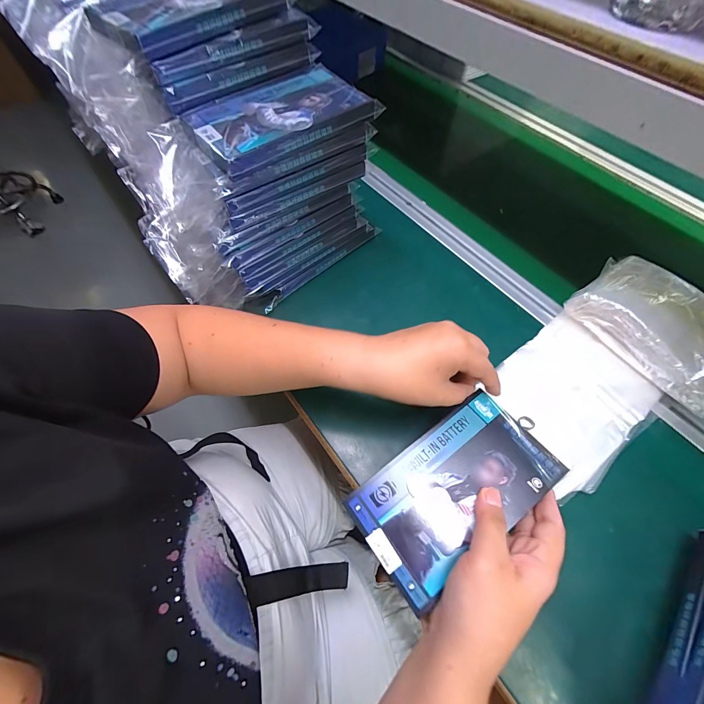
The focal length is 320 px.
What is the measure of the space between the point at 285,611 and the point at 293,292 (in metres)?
0.340

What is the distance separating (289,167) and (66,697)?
1.223 ft

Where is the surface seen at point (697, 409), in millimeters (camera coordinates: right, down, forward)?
(347, 58, 321)

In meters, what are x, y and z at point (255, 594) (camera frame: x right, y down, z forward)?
(-0.084, 0.214, 0.281)

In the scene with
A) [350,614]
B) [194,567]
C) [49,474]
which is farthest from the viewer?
[350,614]

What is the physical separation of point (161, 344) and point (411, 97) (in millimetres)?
696

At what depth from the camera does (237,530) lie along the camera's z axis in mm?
312

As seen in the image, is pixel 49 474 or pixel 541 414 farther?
pixel 541 414

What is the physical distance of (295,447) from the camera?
1.505 feet

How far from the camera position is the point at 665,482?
0.318 meters

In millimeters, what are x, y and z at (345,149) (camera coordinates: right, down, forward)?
(-7, -210, 332)

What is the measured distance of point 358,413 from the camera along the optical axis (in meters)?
0.373

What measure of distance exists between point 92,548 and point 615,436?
426 millimetres

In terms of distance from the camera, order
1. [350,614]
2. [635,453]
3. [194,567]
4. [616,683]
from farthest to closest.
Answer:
1. [350,614]
2. [635,453]
3. [616,683]
4. [194,567]

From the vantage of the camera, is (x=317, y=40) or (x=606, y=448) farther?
(x=317, y=40)

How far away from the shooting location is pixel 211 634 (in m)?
0.180

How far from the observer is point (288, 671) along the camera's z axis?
282 mm

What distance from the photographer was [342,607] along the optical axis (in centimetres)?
37.5

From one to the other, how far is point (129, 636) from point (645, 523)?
41.3cm

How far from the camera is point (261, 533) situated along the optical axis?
0.326 m

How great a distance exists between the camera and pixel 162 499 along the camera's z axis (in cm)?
20.1

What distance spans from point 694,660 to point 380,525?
230 mm
